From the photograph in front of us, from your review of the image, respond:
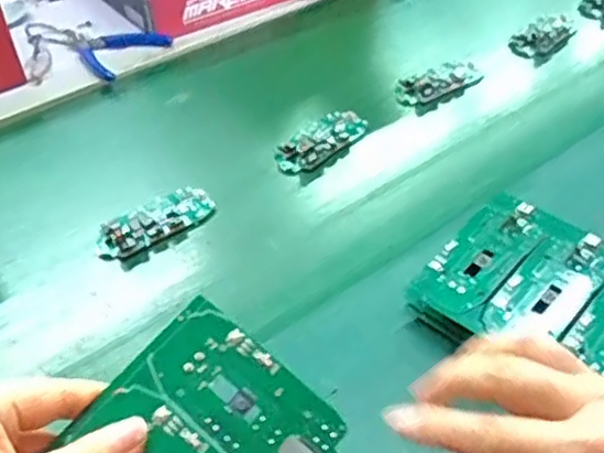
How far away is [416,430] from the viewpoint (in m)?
0.306

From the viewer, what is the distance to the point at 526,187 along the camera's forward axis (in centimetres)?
58.5

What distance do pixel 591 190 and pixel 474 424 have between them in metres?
0.333

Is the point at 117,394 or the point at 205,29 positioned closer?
the point at 117,394

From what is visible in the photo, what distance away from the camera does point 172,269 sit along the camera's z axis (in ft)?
1.802

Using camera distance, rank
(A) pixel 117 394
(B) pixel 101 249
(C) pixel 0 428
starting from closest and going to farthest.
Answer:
(C) pixel 0 428 < (A) pixel 117 394 < (B) pixel 101 249

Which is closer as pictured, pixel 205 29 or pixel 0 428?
pixel 0 428

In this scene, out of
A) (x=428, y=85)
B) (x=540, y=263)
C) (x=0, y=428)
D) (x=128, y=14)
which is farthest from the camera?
(x=128, y=14)

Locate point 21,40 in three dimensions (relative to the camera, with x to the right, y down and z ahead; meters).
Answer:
(-0.324, -0.215, 0.834)

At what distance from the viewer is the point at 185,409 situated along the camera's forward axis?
0.326 meters

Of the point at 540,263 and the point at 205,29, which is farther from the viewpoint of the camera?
the point at 205,29

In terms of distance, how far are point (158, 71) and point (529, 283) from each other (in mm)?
513

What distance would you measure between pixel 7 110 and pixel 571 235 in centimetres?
55.4

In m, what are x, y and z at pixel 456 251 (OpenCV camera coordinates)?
(0.103, 0.017, 0.484)

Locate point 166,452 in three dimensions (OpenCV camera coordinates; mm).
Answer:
(-59, 98, 317)

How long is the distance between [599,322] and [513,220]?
0.098 m

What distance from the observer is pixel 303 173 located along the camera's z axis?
626mm

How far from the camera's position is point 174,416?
0.323 metres

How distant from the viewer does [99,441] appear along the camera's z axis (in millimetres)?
295

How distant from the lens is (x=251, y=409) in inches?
13.03

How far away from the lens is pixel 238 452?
0.321 metres

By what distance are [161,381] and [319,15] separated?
676mm

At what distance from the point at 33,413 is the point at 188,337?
75 millimetres
